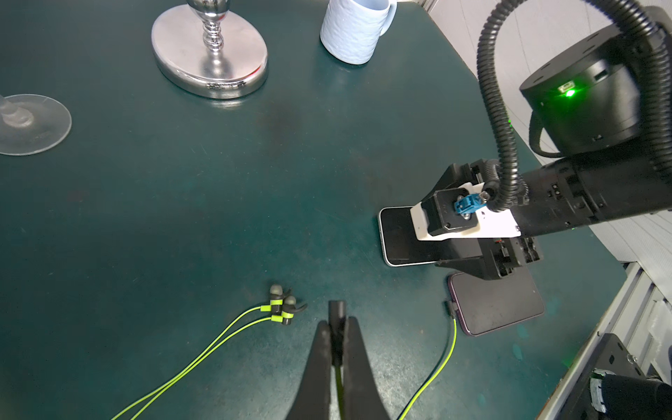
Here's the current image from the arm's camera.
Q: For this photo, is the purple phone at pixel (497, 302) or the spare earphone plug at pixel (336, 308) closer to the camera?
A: spare earphone plug
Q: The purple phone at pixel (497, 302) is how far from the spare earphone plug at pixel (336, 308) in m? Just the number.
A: 0.331
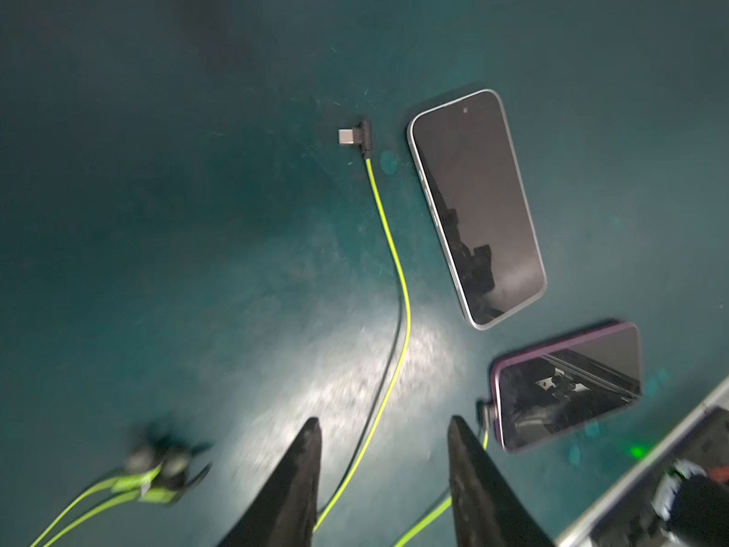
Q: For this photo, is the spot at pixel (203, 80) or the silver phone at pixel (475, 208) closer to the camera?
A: spot at pixel (203, 80)
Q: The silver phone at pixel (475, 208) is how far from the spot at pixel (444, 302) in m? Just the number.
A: 0.065
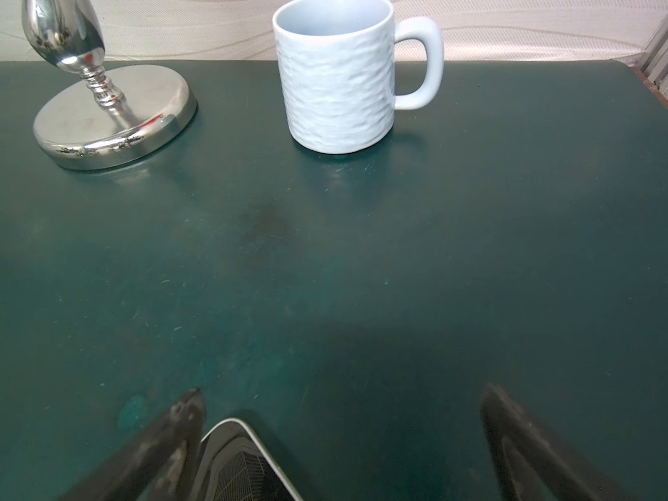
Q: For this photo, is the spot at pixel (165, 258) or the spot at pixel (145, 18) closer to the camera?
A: spot at pixel (165, 258)
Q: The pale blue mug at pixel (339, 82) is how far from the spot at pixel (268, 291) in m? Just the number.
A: 0.160
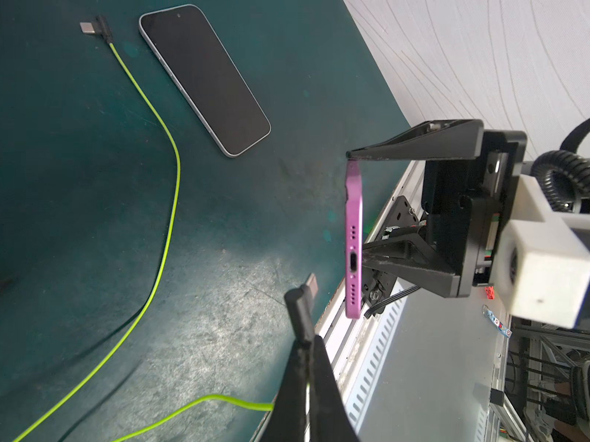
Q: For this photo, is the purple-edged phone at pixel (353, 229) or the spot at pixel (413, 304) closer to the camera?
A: purple-edged phone at pixel (353, 229)
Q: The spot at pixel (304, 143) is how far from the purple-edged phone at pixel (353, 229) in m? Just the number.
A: 0.249
